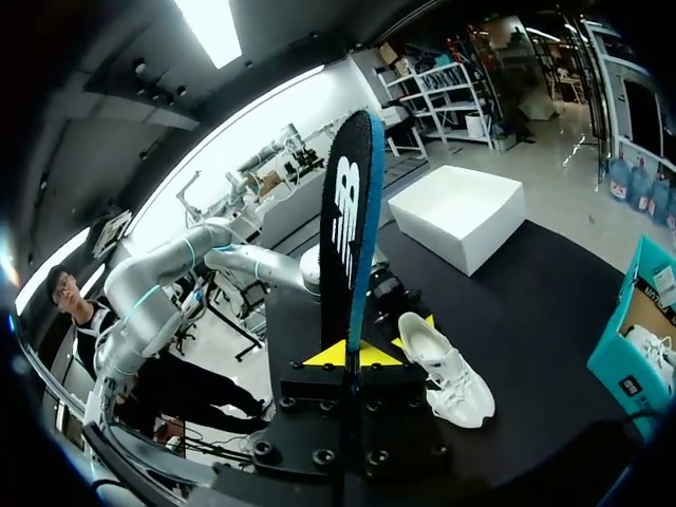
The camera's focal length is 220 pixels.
Tell me the distance between the shoe located at <450, 372> and the white box located at <461, 210>. (Unit: centimeters)
Answer: 61.8
From where the camera sits, does the shoe located at <450, 372> lie nearer than the white box located at <461, 210>?
Answer: Yep.
How far does the spot at pixel <318, 146> lie from the point of view of this shot, in centimeters?
Answer: 355.6
quick q: the spot at pixel <363, 73> farther from cam than the spot at pixel <492, 385>?
Answer: Yep.
